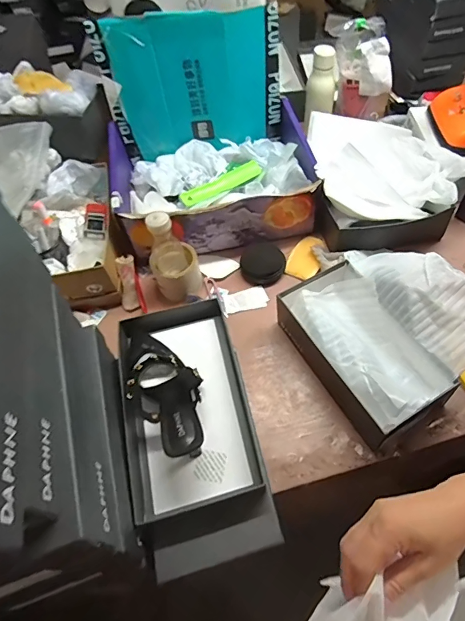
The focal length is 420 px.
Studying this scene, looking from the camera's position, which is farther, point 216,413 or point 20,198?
point 20,198

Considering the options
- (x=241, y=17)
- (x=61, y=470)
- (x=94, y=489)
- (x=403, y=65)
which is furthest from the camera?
(x=403, y=65)

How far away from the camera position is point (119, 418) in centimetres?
59.1

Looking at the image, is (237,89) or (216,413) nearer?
(216,413)

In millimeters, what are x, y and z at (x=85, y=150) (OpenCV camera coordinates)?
(-294, -330, 921)

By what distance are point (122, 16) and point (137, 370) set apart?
0.64 metres

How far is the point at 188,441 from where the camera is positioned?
0.54 metres

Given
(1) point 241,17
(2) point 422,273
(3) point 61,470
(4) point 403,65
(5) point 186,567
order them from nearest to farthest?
(3) point 61,470 < (5) point 186,567 < (2) point 422,273 < (1) point 241,17 < (4) point 403,65

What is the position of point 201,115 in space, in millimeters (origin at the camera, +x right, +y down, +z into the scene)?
(-60, -426, 941)

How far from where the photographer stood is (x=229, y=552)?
527 mm

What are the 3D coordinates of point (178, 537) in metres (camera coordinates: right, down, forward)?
(-0.063, 0.282, 0.543)

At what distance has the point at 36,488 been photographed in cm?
38.6

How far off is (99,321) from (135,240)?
0.17m

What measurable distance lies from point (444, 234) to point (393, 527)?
73.2 centimetres

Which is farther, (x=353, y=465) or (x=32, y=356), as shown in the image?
(x=353, y=465)

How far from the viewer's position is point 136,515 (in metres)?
0.54

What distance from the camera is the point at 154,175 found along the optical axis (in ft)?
2.96

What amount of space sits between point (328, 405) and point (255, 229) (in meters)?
0.38

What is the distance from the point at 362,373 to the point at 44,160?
0.73 meters

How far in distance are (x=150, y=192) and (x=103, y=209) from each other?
102 mm

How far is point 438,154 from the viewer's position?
0.82m

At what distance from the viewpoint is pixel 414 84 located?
1097 mm

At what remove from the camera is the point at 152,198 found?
35.82 inches
